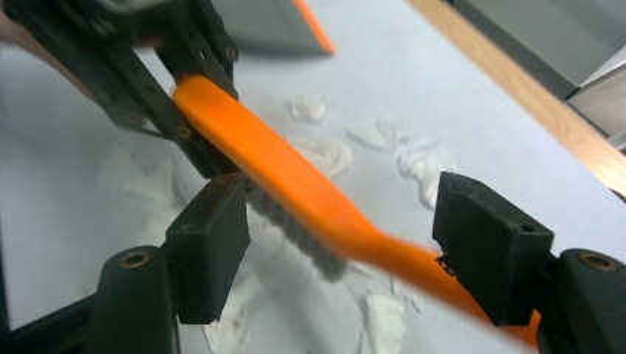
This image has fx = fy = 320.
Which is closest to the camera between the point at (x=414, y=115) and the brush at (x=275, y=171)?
brush at (x=275, y=171)
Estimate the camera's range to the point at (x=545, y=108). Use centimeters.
40.9
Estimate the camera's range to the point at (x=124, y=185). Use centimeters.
25.0
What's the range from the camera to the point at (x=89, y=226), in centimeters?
22.9
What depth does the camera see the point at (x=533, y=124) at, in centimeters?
36.2
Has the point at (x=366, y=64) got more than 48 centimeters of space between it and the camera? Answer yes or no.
No
